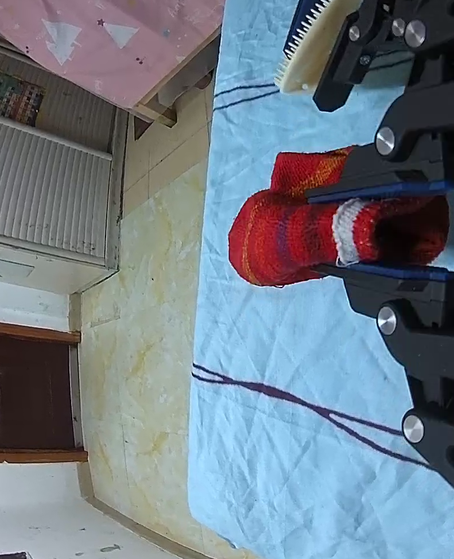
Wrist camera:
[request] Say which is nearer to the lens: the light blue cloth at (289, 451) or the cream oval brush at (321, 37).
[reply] The closer one is the cream oval brush.
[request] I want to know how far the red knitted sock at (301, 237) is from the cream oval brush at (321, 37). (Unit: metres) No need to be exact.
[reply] About 0.1 m.
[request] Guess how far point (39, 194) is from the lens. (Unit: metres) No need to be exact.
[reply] Depth: 1.7 m.
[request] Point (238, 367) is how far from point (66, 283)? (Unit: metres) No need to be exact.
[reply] It comes to 2.2 m.
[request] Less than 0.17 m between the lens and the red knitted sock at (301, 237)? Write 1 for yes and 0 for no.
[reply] 1
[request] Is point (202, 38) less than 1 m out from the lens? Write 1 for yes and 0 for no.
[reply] 0
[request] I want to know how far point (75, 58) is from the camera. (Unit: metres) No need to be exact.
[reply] It's 1.3 m away.
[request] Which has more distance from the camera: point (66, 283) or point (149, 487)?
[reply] Point (66, 283) is further.
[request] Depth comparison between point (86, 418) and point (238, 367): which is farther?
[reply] That's point (86, 418).
